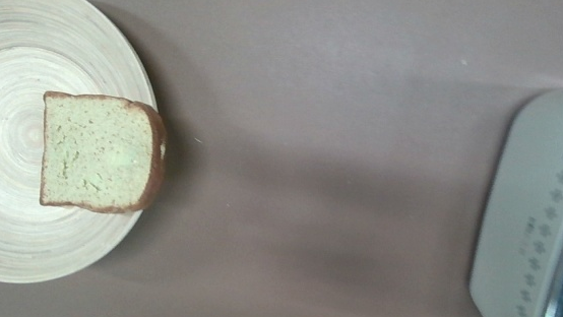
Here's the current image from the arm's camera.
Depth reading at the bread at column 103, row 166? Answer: 39.8 cm
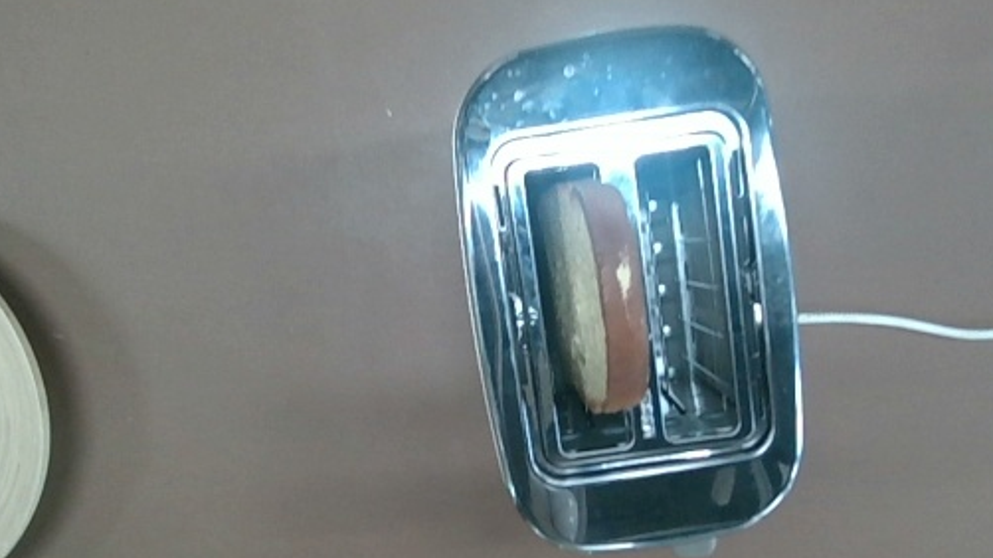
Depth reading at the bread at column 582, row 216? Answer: 32.2 cm
